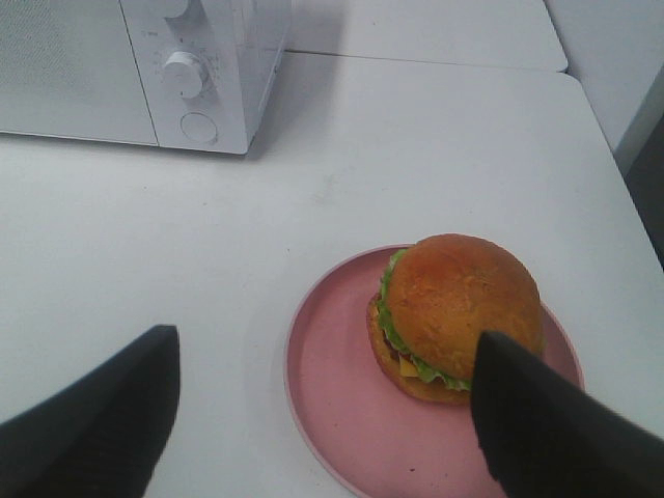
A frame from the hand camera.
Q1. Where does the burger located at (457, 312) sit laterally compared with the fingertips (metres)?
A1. Right by 0.078 m

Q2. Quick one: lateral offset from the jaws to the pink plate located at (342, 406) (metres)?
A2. Right by 0.011 m

